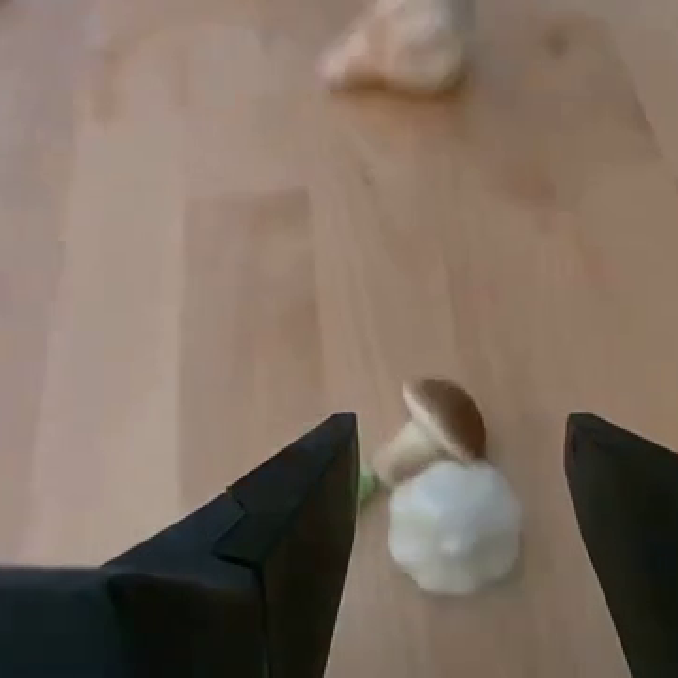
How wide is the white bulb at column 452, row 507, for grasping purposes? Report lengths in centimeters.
About 3.3 cm.
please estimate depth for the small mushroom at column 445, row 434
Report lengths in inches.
About 6.6 in.
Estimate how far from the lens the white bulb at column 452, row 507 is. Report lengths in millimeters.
About 153 mm.
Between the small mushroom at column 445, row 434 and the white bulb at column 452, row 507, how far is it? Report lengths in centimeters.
About 2.1 cm.
